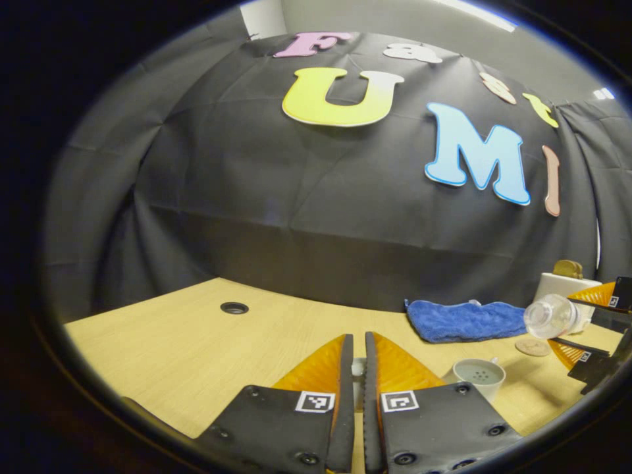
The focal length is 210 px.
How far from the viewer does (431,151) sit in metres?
0.458

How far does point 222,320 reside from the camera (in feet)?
1.082

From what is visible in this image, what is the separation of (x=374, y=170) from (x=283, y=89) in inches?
16.88

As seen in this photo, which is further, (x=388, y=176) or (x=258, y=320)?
(x=388, y=176)

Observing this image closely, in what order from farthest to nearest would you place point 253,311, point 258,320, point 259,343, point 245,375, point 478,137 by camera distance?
point 478,137, point 253,311, point 258,320, point 259,343, point 245,375

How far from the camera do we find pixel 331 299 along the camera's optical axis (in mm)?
521

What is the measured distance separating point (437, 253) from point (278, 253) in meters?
0.399

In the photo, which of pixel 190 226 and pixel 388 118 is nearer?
pixel 388 118

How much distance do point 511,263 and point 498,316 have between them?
0.691 ft

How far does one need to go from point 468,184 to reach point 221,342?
0.678 m

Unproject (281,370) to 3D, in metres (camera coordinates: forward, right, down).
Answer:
(0.221, -0.055, 0.194)

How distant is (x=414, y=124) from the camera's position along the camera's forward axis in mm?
464

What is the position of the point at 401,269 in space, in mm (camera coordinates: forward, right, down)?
(479, 207, 92)

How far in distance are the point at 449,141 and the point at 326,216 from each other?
430mm

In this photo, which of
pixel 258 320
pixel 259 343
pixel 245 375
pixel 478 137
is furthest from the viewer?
pixel 478 137

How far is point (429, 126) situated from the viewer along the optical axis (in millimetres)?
458

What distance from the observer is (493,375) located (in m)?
0.112

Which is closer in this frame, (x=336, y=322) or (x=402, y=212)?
(x=336, y=322)

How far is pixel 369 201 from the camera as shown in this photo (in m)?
0.480

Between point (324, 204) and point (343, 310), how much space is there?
11.55 inches

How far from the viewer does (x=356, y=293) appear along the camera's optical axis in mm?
506

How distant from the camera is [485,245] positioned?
438 millimetres

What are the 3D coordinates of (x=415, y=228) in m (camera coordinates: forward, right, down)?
(0.466, 0.239, -0.024)
